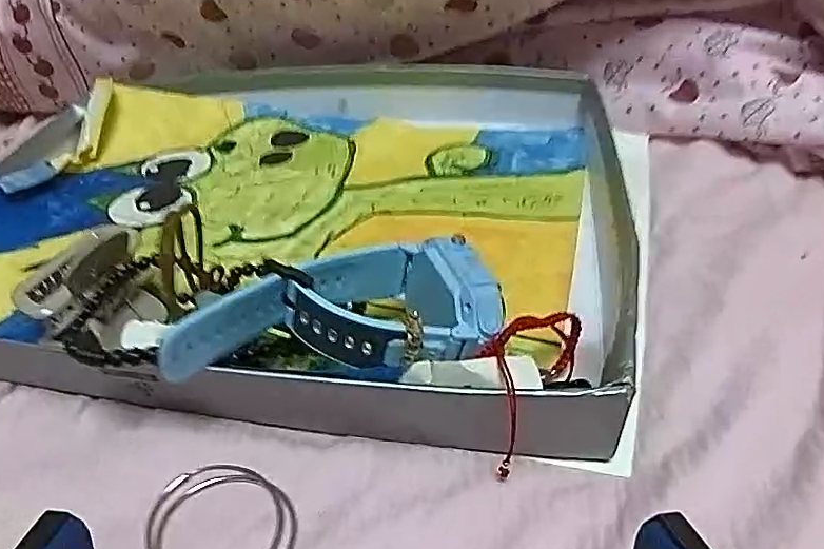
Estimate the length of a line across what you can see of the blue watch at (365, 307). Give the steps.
Physical size: about 10.1 cm
Endpoints: (166, 330), (499, 292)
Size in pixels = sqrt((499 - 166)^2 + (330 - 292)^2) = 335 px
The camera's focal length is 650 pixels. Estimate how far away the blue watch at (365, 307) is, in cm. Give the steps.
Depth = focal length * physical size / size in pixels = 650 * 10.1 / 335 = 19.6 cm
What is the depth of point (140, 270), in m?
0.245
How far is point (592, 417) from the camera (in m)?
0.181
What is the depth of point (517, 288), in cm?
26.0
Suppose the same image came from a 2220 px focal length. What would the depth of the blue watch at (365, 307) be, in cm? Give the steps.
Depth = focal length * physical size / size in pixels = 2220 * 10.1 / 335 = 66.9 cm
